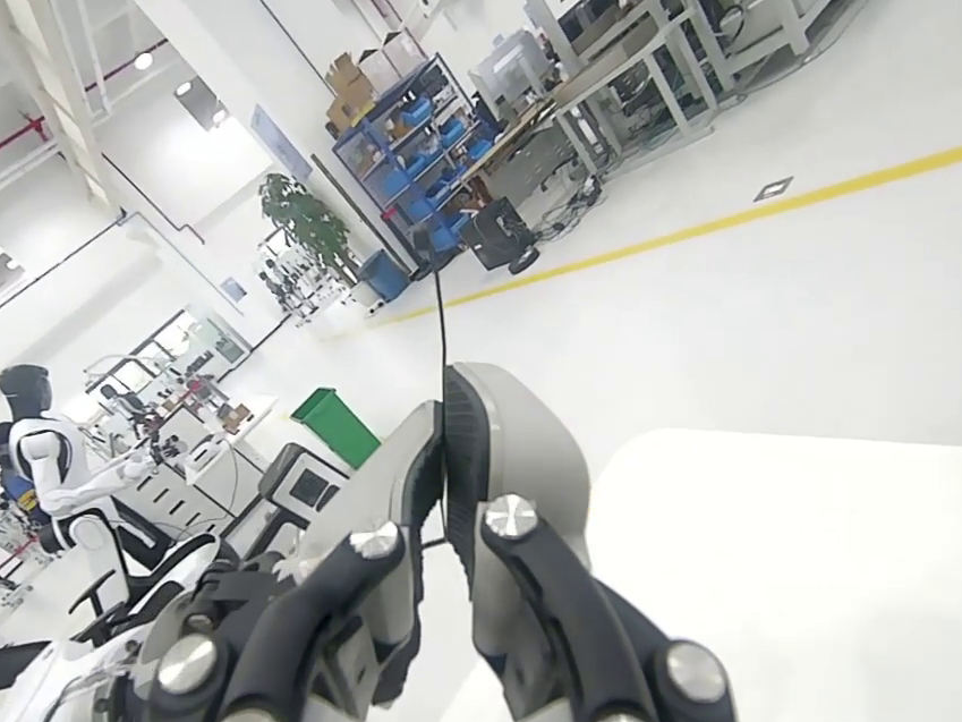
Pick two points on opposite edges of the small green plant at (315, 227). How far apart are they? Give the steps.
Physical span ≈ 119.6 cm
Edge pixels: (263, 184), (354, 259)
Span in pixels = √((354 - 263)² + (259 - 184)²) = 118 px
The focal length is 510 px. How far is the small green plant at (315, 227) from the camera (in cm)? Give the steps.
Distance from the camera = focal length · physical span / span in pixels = 510 · 119.6 / 118 = 516.9 cm
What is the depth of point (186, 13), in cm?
418.8
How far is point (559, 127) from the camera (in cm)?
393.5
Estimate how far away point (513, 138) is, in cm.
373.1
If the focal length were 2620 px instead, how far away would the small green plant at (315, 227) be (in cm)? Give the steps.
Distance from the camera = focal length · physical span / span in pixels = 2620 · 119.6 / 118 = 2655.5 cm
